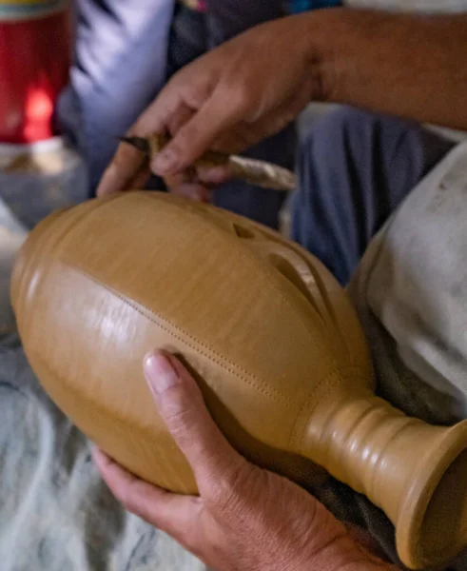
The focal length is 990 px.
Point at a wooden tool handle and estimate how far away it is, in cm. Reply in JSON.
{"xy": [240, 167], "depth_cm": 67.4}
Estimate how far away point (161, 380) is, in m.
0.504
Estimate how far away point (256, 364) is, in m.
0.513
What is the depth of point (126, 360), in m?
0.523
